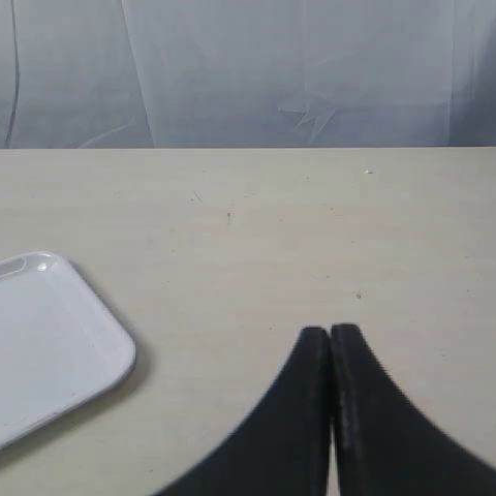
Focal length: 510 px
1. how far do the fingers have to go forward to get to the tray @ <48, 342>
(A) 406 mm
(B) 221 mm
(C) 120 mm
(B)
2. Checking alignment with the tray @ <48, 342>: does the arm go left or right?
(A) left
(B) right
(A)
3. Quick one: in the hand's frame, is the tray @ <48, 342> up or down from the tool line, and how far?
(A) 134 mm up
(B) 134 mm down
(B)
